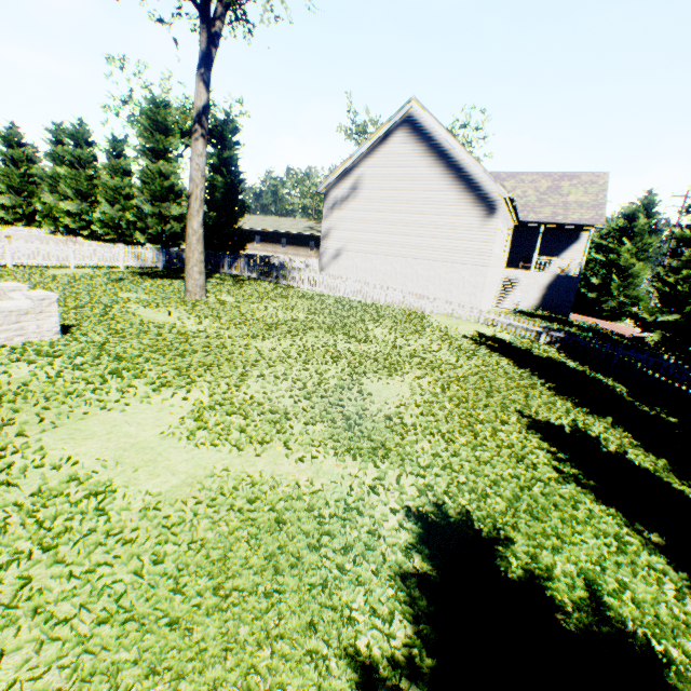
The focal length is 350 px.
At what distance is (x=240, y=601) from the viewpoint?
2928mm

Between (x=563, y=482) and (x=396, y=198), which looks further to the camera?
(x=396, y=198)

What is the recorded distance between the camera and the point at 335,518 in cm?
399

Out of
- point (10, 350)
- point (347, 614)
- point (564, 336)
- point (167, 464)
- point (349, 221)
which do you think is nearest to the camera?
point (347, 614)

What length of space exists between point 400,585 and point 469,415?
4497mm

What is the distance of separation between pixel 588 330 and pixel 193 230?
1914 centimetres

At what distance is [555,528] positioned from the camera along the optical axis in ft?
15.1

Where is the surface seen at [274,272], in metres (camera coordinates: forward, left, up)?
(22.59, 4.62, 4.77)

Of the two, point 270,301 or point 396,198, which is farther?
point 396,198

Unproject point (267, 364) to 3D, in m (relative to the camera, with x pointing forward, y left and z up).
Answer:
(8.00, 1.81, -0.44)

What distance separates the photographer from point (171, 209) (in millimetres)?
31203

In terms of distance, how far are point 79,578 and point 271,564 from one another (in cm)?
158

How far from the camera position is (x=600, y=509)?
5.21 m

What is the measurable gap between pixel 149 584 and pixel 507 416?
691 centimetres

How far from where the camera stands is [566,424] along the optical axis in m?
7.93

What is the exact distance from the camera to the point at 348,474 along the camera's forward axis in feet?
15.7

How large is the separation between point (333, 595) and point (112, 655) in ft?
5.63

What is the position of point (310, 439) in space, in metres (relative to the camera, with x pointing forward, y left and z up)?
(5.25, 0.53, -1.43)

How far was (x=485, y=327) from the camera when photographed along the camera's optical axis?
1558cm

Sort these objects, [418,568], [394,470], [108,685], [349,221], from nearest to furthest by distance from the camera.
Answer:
[108,685] → [418,568] → [394,470] → [349,221]

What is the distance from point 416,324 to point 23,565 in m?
13.1

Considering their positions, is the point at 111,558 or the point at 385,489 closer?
the point at 111,558

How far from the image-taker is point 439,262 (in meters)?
18.8
